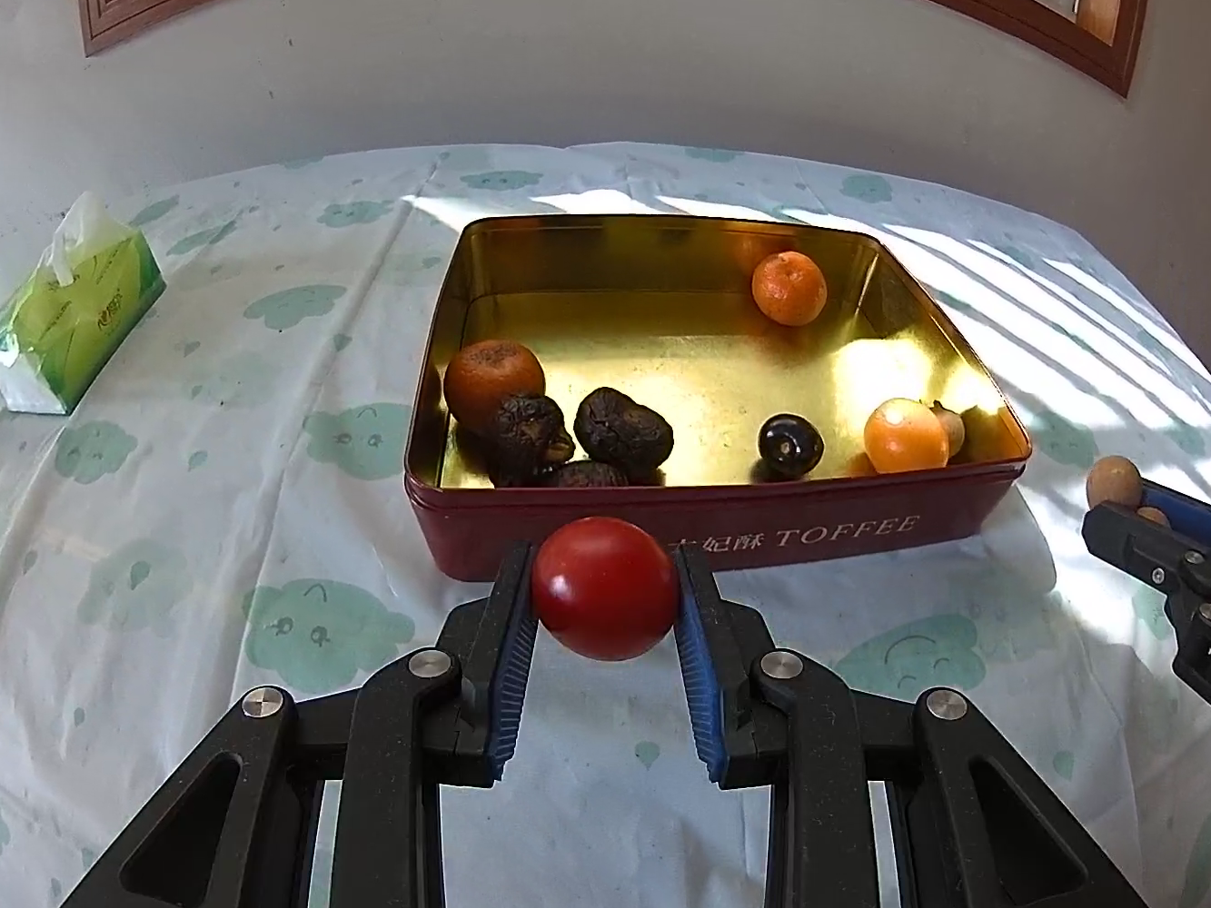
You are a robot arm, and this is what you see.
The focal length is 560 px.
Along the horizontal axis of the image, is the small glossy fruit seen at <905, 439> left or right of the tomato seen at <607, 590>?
right
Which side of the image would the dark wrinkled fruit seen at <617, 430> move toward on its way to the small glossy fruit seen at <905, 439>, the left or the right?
right
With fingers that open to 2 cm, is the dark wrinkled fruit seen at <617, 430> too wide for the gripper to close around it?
yes
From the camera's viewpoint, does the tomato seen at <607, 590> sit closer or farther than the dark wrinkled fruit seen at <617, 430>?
closer
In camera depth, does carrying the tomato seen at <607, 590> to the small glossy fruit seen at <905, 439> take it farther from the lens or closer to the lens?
farther
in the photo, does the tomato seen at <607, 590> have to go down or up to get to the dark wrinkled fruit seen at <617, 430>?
up
